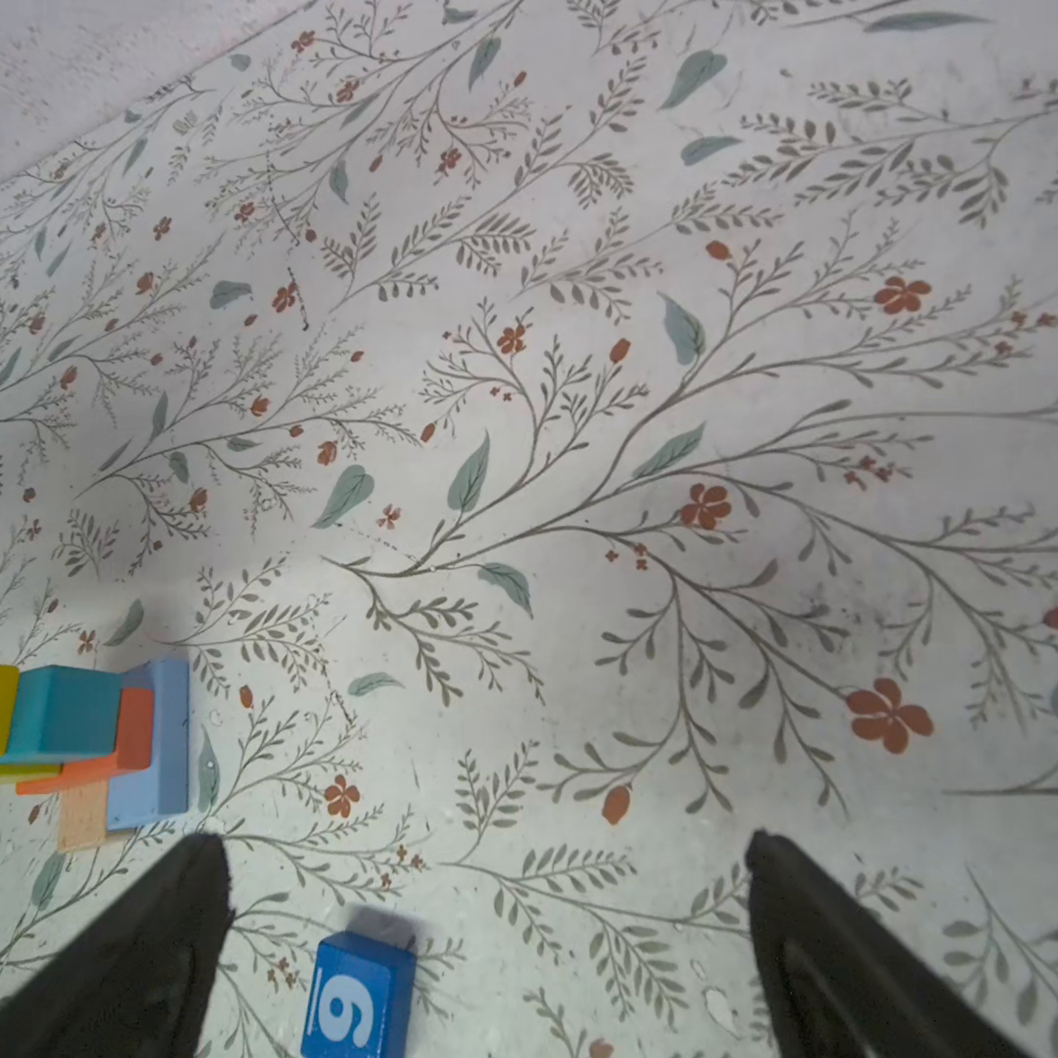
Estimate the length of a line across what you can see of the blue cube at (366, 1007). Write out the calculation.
Actual size ≈ 3.2 cm
Endpoints: (309, 998), (408, 1015)
Size in the image = sqrt((408 - 309)^2 + (1015 - 998)^2) = 100 px
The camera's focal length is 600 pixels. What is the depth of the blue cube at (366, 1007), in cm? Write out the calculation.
Distance = focal length * actual size / size in the image = 600 * 3.2 / 100 = 19.2 cm
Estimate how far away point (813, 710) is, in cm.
17.4
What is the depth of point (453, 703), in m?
0.218
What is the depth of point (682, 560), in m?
0.201
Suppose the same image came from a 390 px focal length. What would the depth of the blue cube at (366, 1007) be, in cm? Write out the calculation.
Distance = focal length * actual size / size in the image = 390 * 3.2 / 100 = 12.5 cm
